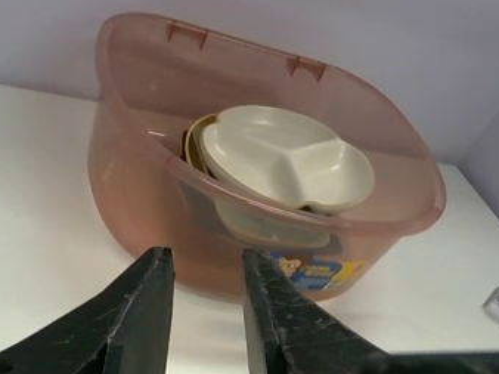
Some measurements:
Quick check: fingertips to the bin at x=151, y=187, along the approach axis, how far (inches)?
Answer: That'd be 9.8 inches.
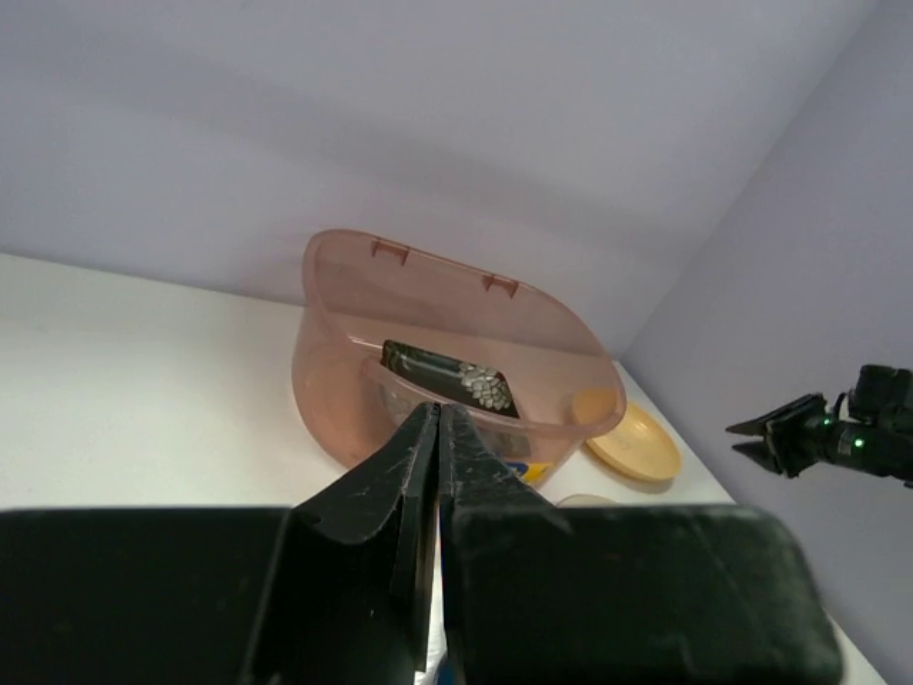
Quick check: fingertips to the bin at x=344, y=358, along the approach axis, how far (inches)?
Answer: That'd be 9.6 inches.
